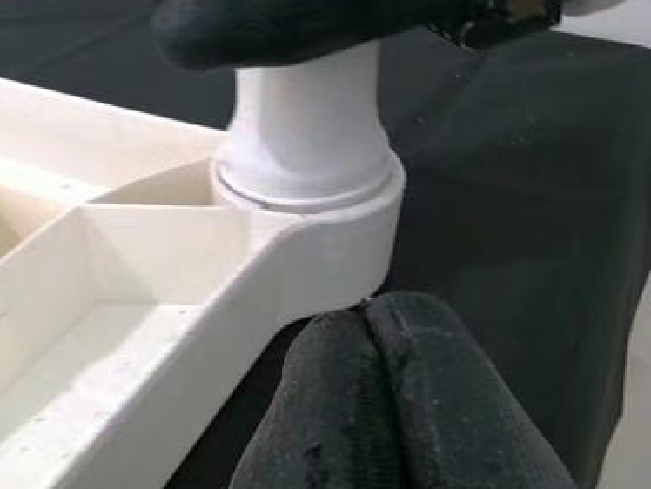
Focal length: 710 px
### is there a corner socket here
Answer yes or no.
Yes

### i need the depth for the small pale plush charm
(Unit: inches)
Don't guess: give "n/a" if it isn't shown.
n/a

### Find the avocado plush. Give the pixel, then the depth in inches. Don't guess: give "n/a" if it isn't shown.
n/a

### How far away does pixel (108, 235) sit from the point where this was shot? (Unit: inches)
8.8 inches

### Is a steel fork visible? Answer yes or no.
No

